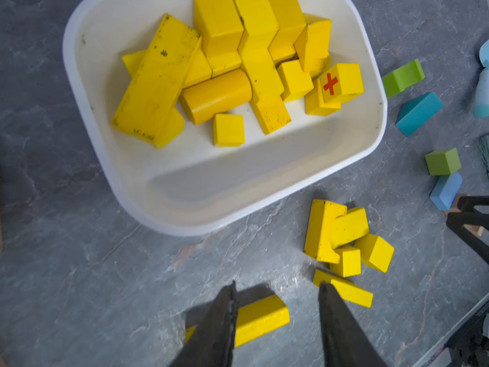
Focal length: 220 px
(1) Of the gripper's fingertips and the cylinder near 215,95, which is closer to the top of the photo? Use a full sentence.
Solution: The cylinder near 215,95 is closer to the top edge than the gripper's fingertips.
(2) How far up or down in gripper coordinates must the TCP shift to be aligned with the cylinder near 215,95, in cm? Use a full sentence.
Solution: The TCP, moving up or down in gripper coordinates to center on the cylinder near 215,95, needs to go 5.4 cm up.
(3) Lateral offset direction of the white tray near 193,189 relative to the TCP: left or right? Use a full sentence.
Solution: From the hand's current position, the white tray near 193,189 is to the left.
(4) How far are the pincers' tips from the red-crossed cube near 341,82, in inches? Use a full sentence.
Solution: The straight-line distance between the gripper tips and the red-crossed cube near 341,82 is 7.4 in.
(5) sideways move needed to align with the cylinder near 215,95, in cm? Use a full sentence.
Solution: Relative to the jaws, the side-to-side position of the cylinder near 215,95 is 5.1 cm left.
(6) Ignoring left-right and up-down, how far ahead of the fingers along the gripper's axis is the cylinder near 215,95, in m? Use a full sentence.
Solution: Along where the gripper points, the separation between its tips and the cylinder near 215,95 is 0.143 m.
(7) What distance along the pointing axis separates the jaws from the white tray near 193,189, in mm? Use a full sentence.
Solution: Looking down the gripper's axis, the fingertips are behind the white tray near 193,189 by 120 mm.
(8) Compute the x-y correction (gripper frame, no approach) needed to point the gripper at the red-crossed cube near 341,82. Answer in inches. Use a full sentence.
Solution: The sideways and vertical offset from the gripper's axis to the red-crossed cube near 341,82 is 2.6 in right and 2.4 in up.
